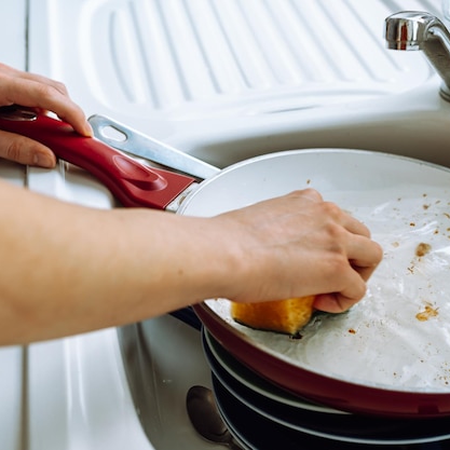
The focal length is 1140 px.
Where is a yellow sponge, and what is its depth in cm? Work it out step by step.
Position in the image: (275, 314)
Opposite edges: (231, 315), (312, 313)
Span in pixels = sqrt((312 - 231)^2 + (315 - 313)^2) = 81 px
Physical span: about 5.5 cm
Depth = focal length * physical span / span in pixels = 1140 * 5.5 / 81 = 77.4 cm
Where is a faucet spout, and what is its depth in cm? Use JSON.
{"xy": [432, 48], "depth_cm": 93.6}
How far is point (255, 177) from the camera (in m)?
0.948
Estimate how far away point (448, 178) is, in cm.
95.5
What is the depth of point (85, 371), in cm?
74.9
